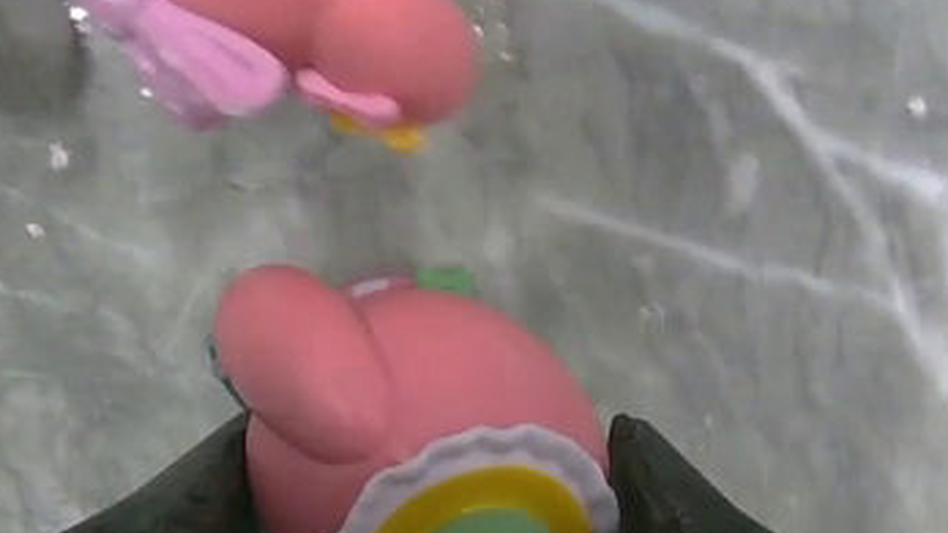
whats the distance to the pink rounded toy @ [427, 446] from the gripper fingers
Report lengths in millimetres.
35 mm
